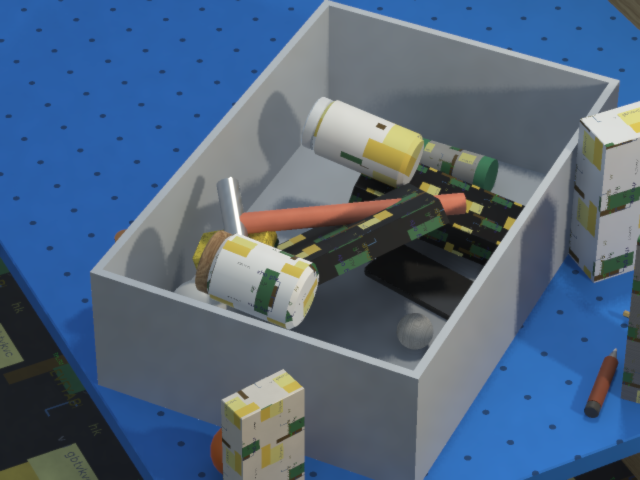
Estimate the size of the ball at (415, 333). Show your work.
Physical size ~ 4.2 cm
Edge pixels: (415, 313), (415, 349)
Apparent size = 349 - 313 = 36 px
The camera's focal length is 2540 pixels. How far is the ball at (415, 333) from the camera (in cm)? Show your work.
Distance = focal length * physical size / apparent size = 2540 * 4.2 / 36 = 296.3 cm
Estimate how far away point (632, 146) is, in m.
2.96
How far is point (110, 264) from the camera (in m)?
2.84
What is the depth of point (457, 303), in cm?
302.2
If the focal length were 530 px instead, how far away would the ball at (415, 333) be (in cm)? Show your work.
Distance = focal length * physical size / apparent size = 530 * 4.2 / 36 = 61.8 cm
